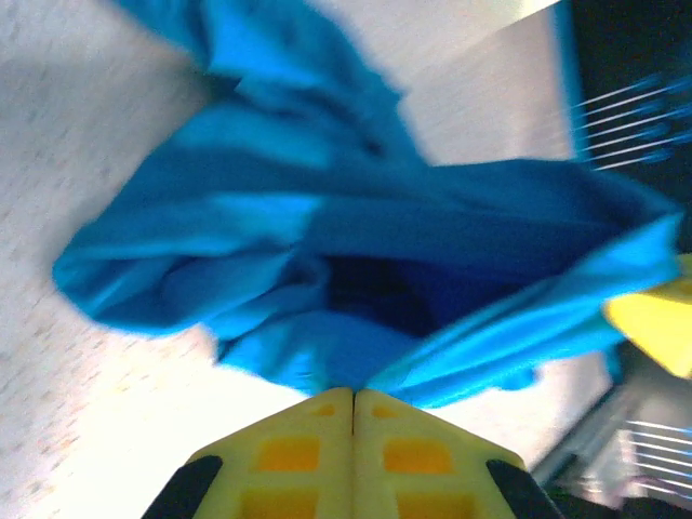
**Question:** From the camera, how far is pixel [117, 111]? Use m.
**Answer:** It's roughly 0.228 metres from the lens.

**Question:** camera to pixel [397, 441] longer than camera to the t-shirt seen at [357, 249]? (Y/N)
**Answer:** N.

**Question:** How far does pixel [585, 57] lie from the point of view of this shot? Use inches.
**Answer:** Looks like 26.4 inches.

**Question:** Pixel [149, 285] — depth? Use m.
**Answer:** It's roughly 0.221 metres from the lens.

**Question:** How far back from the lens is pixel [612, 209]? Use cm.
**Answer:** Depth: 18.6 centimetres.

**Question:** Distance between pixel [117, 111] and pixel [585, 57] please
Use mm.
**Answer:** It comes to 718 millimetres.

